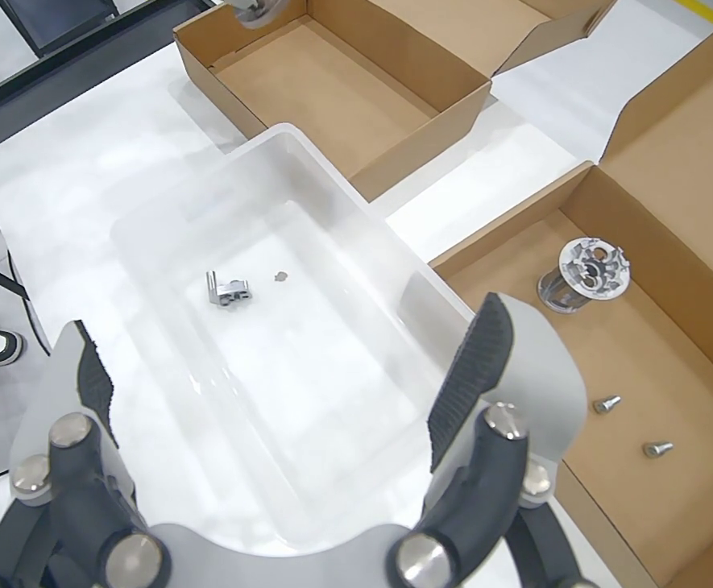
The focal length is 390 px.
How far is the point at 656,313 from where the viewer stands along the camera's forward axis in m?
0.395

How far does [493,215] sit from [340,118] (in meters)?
0.214

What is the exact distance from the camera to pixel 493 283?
39.1 cm

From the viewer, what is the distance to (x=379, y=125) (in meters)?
0.466

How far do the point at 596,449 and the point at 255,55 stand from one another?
58.9 cm

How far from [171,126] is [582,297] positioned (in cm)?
48.8

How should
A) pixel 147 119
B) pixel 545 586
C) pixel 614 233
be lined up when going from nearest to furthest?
pixel 545 586
pixel 614 233
pixel 147 119

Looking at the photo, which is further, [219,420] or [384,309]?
[384,309]

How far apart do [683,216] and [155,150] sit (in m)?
0.544

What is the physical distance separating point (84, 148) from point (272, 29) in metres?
0.309

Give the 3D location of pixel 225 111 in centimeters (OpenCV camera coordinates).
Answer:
(-16.2, -22.4, 45.1)

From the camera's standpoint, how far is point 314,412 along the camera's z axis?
352mm

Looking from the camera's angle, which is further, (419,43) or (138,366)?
(419,43)

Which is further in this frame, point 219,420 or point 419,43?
point 419,43

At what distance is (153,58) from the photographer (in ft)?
1.613

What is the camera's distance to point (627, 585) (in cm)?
30.4

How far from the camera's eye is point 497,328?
94 millimetres

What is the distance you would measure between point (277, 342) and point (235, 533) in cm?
16.2

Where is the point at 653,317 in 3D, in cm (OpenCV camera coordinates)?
(27.9, 2.3, 39.3)

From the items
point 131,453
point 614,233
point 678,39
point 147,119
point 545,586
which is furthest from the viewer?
point 678,39

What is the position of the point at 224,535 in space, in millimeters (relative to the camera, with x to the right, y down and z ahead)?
(-109, 201, 312)

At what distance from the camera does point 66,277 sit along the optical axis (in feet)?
1.235

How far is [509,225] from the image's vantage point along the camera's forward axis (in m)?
0.368
